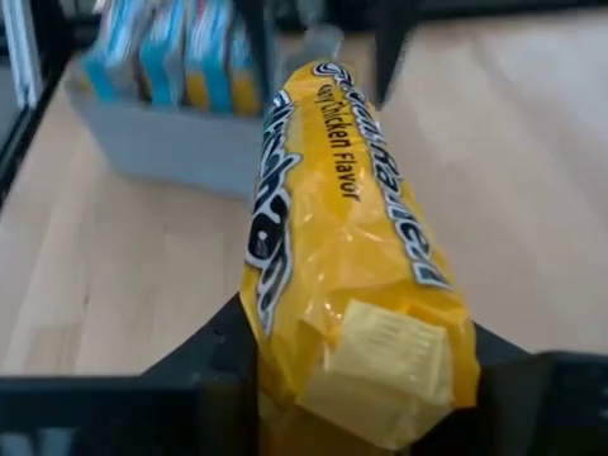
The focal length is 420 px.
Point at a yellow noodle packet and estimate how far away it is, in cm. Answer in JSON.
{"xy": [356, 279], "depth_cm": 6.4}
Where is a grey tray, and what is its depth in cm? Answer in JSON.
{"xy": [166, 146], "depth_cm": 31.3}
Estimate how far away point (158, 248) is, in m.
0.310
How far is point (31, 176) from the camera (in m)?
0.368
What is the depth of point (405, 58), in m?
0.460
